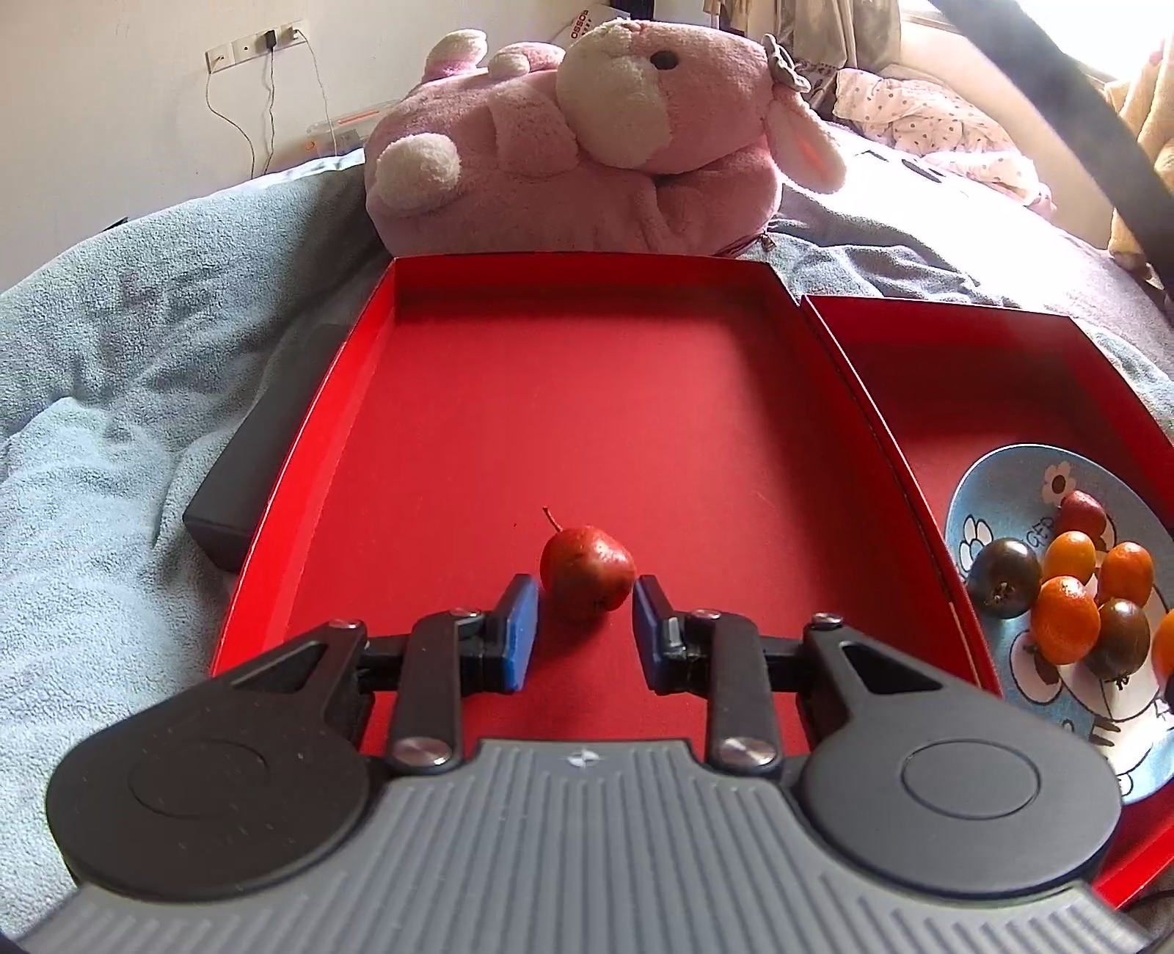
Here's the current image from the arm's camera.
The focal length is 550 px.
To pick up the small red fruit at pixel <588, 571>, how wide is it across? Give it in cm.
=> 2.8 centimeters.
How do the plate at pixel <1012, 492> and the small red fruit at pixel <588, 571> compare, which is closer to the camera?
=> The small red fruit.
